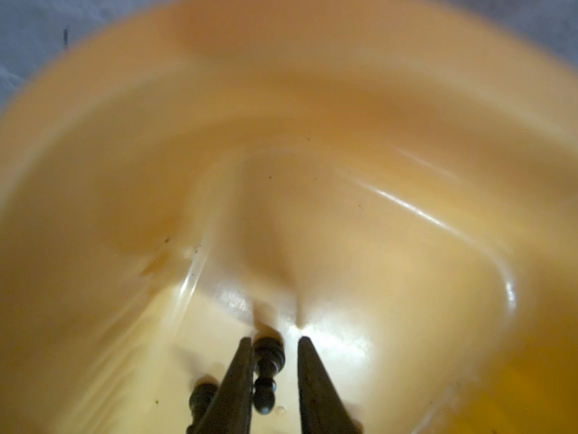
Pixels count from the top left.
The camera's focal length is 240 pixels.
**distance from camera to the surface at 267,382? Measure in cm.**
10.4 cm.

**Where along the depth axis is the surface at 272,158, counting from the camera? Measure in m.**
The camera is 0.088 m from the surface at 272,158.

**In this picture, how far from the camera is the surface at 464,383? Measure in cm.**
Looks like 11.4 cm.

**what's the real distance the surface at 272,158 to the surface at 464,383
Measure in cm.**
About 12.5 cm, straight-line.

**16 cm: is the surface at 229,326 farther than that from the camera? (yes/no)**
No.

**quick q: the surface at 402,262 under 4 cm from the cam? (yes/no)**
No.

